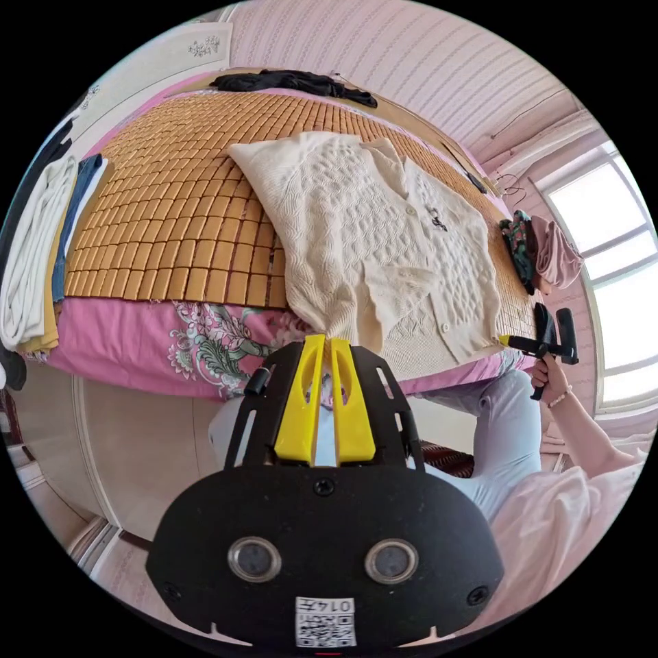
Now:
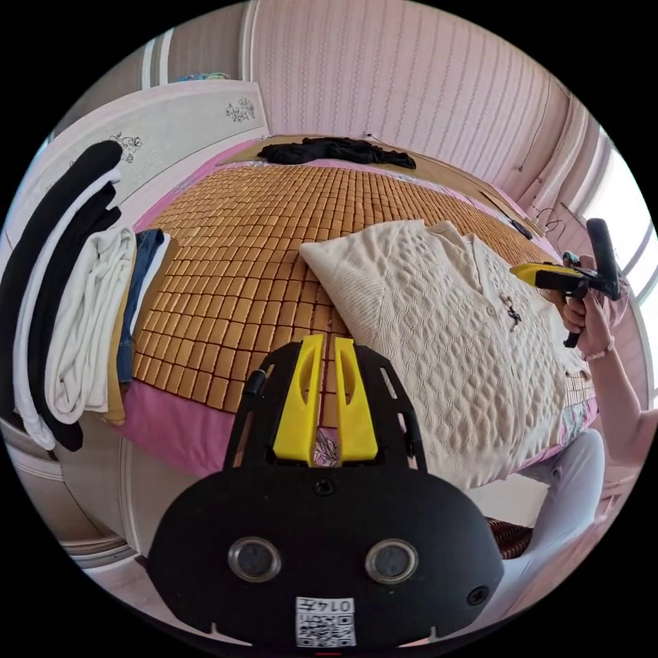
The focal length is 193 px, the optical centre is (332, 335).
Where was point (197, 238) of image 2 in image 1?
[132, 159]
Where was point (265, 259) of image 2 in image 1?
[192, 166]
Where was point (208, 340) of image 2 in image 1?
[129, 240]
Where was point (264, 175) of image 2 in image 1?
[211, 101]
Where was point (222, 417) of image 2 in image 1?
[136, 307]
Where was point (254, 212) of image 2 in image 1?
[191, 130]
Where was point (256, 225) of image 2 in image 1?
[190, 140]
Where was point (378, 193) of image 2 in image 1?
[323, 118]
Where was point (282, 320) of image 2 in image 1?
[199, 212]
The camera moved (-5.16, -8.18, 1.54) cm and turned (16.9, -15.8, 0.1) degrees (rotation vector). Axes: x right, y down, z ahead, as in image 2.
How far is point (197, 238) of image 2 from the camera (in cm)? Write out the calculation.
Same point in image 1: (132, 159)
Lens distortion: too large to triangulate
Depth ≈ 36.1 cm
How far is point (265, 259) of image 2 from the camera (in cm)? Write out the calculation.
Same point in image 1: (192, 166)
Lens distortion: too large to triangulate
Depth ≈ 33.5 cm
